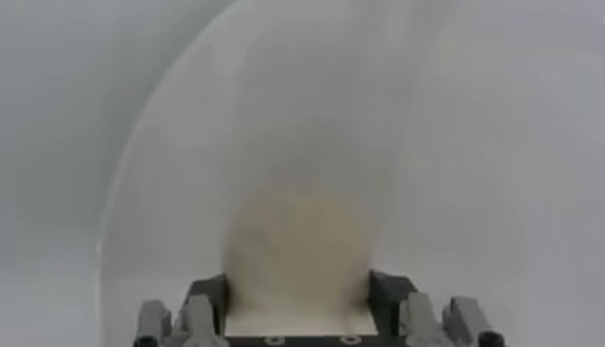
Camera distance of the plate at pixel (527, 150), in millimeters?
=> 274 millimeters.
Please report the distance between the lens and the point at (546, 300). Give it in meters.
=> 0.283 meters.
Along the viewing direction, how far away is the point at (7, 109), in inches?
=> 9.0 inches.
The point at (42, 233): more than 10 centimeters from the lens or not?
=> Yep.
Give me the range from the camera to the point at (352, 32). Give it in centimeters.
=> 24.6 centimeters.
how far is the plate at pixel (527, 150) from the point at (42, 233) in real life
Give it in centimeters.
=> 24.1 centimeters.
